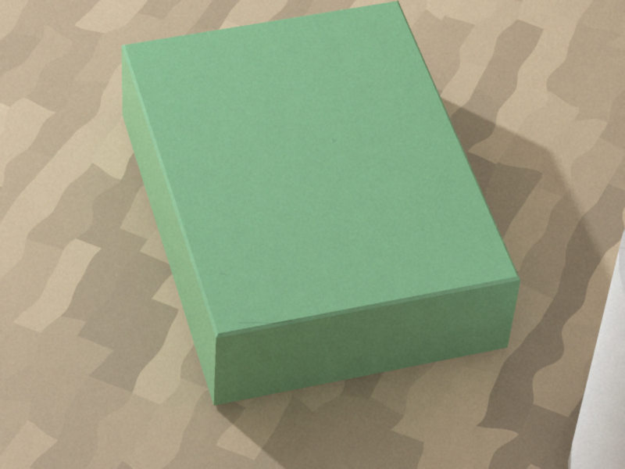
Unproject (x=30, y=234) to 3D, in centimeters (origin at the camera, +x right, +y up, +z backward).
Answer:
(-8.1, 0.0, -65.6)

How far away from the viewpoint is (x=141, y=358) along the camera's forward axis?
630 mm

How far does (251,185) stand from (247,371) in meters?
0.054

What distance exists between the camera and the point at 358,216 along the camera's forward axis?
24.65 inches

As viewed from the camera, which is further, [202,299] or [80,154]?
[80,154]

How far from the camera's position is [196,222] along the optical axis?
62.1 cm

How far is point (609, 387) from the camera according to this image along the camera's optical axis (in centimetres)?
56.1

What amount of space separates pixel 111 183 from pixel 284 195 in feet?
0.218

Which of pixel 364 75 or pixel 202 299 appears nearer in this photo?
pixel 202 299

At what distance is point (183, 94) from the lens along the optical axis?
2.140 feet

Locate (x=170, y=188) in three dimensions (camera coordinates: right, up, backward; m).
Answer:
(-0.039, 0.013, -0.629)

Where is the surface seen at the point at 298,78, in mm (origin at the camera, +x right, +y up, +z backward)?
(-4, 45, -659)

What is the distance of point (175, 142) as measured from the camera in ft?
2.100

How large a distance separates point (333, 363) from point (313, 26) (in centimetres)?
11.0

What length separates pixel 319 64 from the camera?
66.3 cm

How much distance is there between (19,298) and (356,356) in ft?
0.321

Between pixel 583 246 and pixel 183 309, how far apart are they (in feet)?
0.391

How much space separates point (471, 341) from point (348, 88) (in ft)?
0.274

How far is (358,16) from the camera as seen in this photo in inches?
26.66

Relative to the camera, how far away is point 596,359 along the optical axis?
572 millimetres
